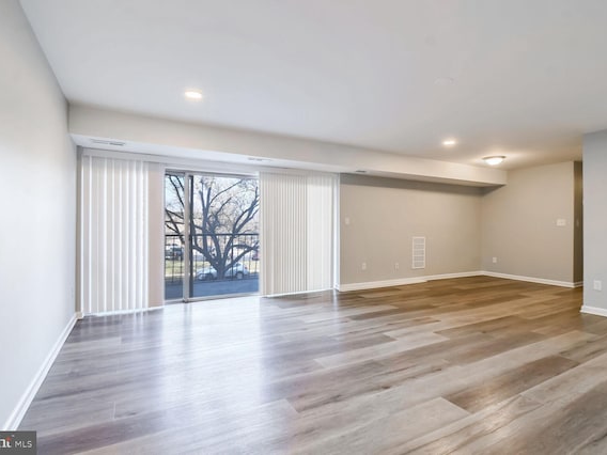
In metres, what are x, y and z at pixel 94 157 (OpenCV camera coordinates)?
(-2.76, -0.93, 4.29)

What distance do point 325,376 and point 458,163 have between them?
18.5ft

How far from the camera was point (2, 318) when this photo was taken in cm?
177

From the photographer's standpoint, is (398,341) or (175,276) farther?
(175,276)

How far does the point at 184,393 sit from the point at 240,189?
4.42 m

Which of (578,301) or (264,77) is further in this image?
(578,301)

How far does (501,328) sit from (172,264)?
199 inches

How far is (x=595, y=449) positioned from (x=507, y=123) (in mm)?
3599

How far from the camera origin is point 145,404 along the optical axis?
2209 mm

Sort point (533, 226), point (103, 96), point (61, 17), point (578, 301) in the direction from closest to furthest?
point (61, 17) < point (103, 96) < point (578, 301) < point (533, 226)

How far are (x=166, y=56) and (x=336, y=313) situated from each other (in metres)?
3.57

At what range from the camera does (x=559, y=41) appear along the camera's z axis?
7.51ft

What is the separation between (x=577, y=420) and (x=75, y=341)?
430cm

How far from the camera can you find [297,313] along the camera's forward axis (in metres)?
4.51

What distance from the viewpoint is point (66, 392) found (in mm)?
2358

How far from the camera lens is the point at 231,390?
2396 mm

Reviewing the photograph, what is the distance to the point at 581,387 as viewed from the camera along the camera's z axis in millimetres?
2424

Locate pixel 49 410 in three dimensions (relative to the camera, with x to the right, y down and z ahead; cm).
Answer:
(-166, 120, 212)

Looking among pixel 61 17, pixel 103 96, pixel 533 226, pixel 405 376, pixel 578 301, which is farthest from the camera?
pixel 533 226

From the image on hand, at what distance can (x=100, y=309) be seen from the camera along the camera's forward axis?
14.3 ft

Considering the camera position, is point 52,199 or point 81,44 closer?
point 81,44

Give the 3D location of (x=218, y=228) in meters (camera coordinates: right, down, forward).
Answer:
(-1.61, 0.01, 6.14)

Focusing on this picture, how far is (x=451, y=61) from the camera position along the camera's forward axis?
2.60 meters
